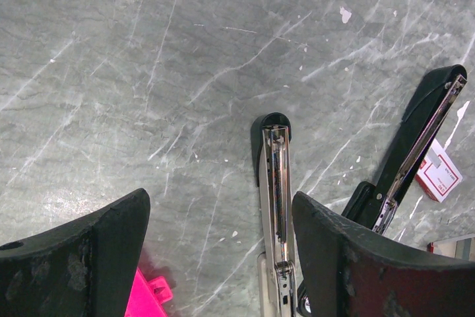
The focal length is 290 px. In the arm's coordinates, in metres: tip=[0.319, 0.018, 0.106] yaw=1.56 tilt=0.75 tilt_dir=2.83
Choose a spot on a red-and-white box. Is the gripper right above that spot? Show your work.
Red-and-white box: pixel (439, 177)
Spot straight below the gripper: (193, 160)
Offset right in the picture ~ 0.262 m
Offset up in the picture ~ -0.029 m
Picture right, in the arm's axes = (cos(yaw), sin(yaw)) = (cos(1.56), sin(1.56)) = (0.011, 1.000)
Picture up, in the arm's axes = (-sin(yaw), cos(yaw)) = (-1.000, 0.011)
Move = offset right * picture right + offset up * picture up = 0.262 * (0.011, 1.000) + (-0.029) * (-1.000, 0.011) = (0.032, 0.262) m
New position = tip + move = (0.319, 0.018) + (0.032, 0.262) = (0.351, 0.280) m
Distance to move = sqrt(0.032**2 + 0.262**2) = 0.264 m
Lined up (within 0.02 m)? 0.264 >= 0.02, so no
